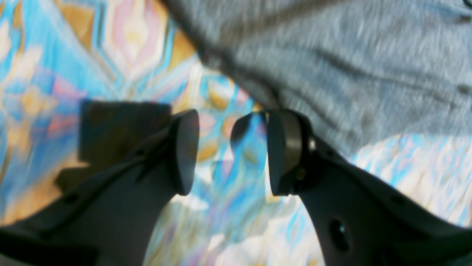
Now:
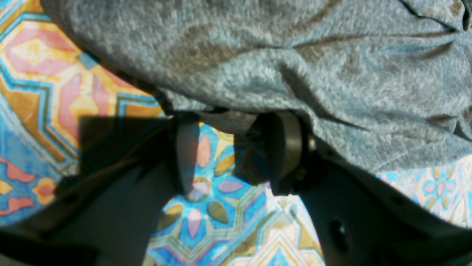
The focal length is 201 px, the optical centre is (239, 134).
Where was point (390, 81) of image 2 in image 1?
[427, 37]
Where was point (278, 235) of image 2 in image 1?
hidden
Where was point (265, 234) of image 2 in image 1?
hidden
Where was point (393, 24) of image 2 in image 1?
out of view
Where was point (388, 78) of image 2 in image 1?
[426, 33]
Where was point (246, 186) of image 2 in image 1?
hidden
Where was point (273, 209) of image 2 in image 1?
hidden
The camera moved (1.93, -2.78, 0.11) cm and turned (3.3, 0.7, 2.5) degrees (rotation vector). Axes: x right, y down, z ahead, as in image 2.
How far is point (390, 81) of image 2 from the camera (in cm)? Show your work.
In image 1: (427, 37)
Lens distortion: small
Without the rotation = (427, 37) rotated by (-3.3, -0.7, -2.5) degrees = (414, 44)
Parallax in y = 44 - 81 = -37 px
Pixels from centre = 44 - 134 = -90 px
Depth = (focal length · move down - pixels from centre · move ahead) / parallax = (201 · (-2.78) - (-90) · 0.11) / (-37) = (-558.78 - (-9.9)) / (-37) = -548.88 / (-37) = 14.8 cm
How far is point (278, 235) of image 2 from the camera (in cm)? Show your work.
In image 1: hidden, so can't triangulate
Estimated depth ≈ 14.1 cm
